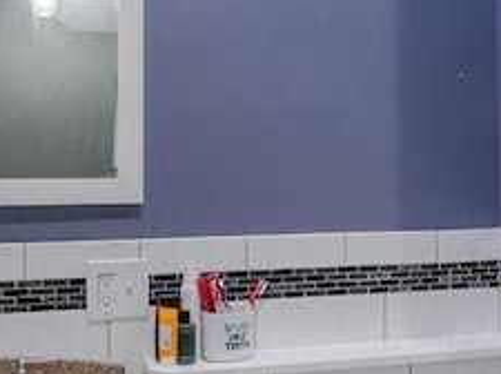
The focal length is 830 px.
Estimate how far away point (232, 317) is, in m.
1.68
